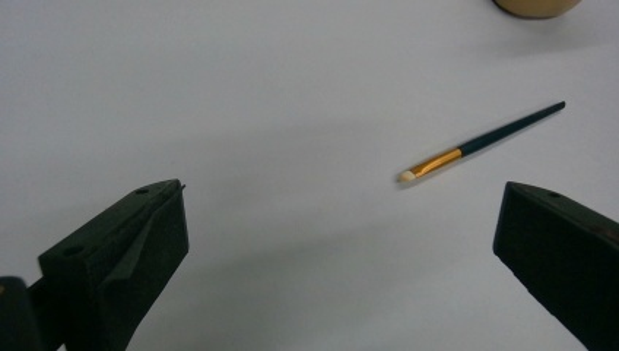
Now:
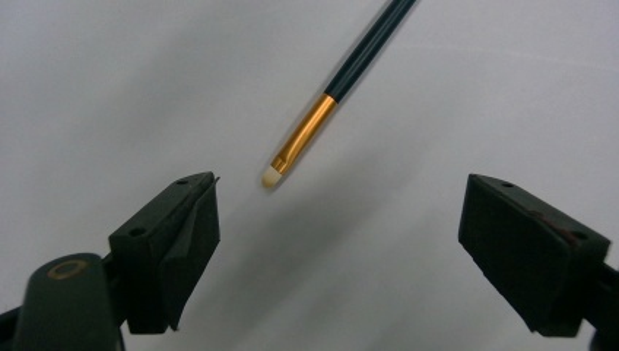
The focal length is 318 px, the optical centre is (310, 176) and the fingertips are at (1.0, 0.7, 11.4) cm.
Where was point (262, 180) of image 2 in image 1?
[398, 177]
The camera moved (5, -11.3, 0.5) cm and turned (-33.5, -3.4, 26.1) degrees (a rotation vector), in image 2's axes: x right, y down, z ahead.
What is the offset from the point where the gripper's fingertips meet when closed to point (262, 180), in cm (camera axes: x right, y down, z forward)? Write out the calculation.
Match in image 1: (398, 177)
Lens distortion: small
Corrected for the turn = (398, 177) rotated by (33.5, 3.4, -26.1) degrees = (382, -88)
Shift in y = -88 - 180 = -268 px
Pixels from centre = -88 - 176 = -264 px
Depth = (focal length · move down - pixels from centre · move ahead) / shift = (318 · (-11.3) - (-264) · 0.5) / (-268) = (-3593.4 - (-132)) / (-268) = -3461.4 / (-268) = 12.9 cm
Right of the camera = (x - centre x) · depth / focal length = (262 - 310) · 12.9 / 318 = -1.9 cm
Down from the camera = (y - centre y) · depth / focal length = (180 - 176) · 12.9 / 318 = 0.2 cm
Offset = (right, down, depth) - fingertips = (-1.9, 0.2, 12.9) - (1.0, 0.7, 11.4) = (-2.9, -0.5, 1.5) cm
If I closed now, would that point be between the fingertips? no
